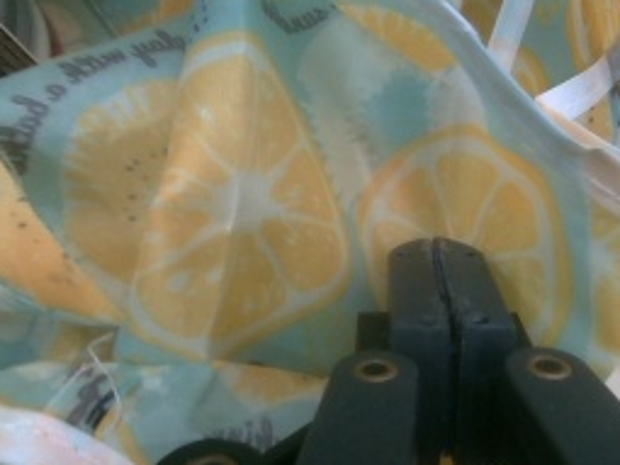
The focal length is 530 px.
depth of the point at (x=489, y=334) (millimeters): 71
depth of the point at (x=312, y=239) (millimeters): 99
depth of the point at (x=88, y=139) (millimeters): 102
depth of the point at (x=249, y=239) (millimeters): 98
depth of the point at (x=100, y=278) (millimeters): 101
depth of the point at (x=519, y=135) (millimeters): 93
